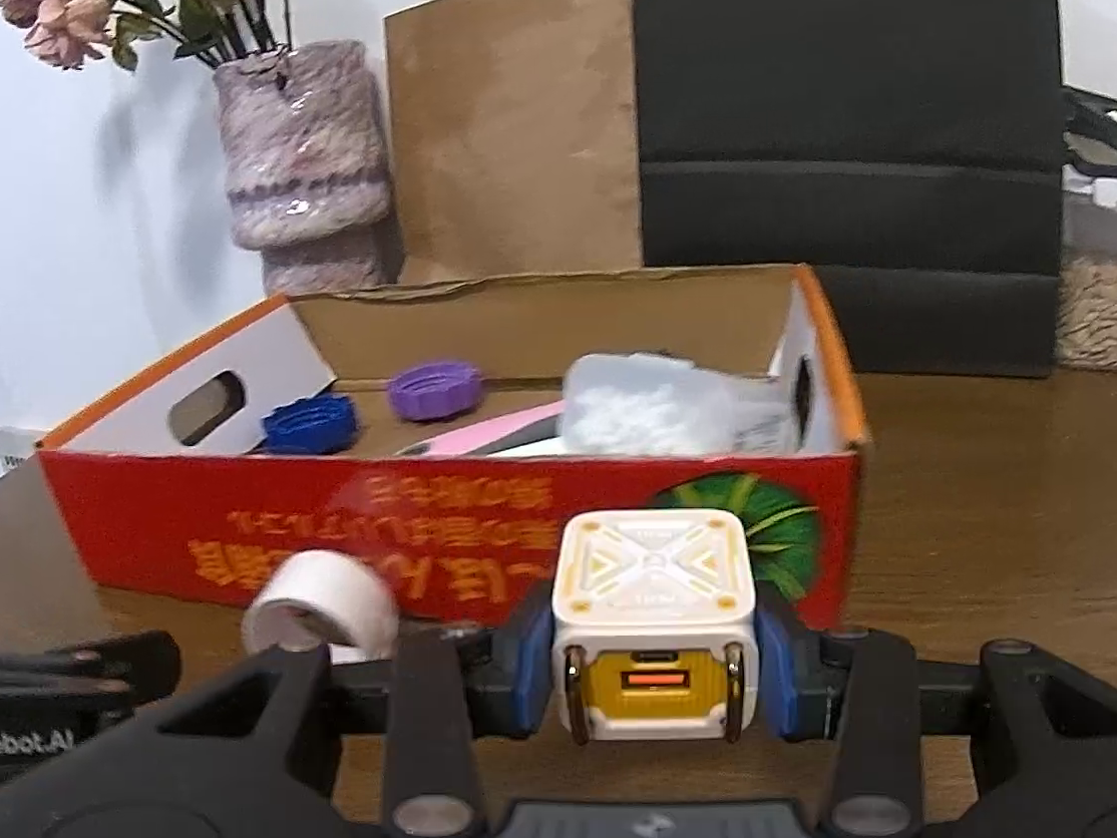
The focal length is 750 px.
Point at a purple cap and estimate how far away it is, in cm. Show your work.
Position in the image: (433, 391)
Edge pixels: (389, 399), (482, 383)
Size in the image = √((482 - 389)² + (399 - 383)²) = 94 px
True size ≈ 5.4 cm
Distance = focal length · true size / size in the image = 750 · 5.4 / 94 = 43.1 cm
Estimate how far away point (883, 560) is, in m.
0.27
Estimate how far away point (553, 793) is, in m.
0.18
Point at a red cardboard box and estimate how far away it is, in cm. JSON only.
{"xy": [165, 495], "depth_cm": 23.3}
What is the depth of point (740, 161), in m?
0.42
